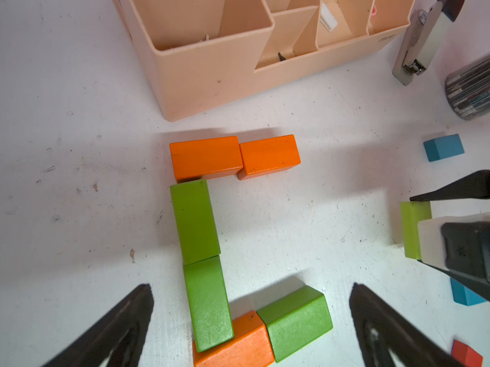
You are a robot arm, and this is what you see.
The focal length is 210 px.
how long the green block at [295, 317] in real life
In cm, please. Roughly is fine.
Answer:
6 cm
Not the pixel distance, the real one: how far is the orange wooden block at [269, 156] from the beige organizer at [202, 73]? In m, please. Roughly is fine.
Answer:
0.09 m
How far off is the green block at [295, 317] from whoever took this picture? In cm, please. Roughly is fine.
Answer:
17 cm
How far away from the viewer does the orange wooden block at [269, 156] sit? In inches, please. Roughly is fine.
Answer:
7 in
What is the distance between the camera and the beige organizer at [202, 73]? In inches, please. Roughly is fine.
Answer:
6 in
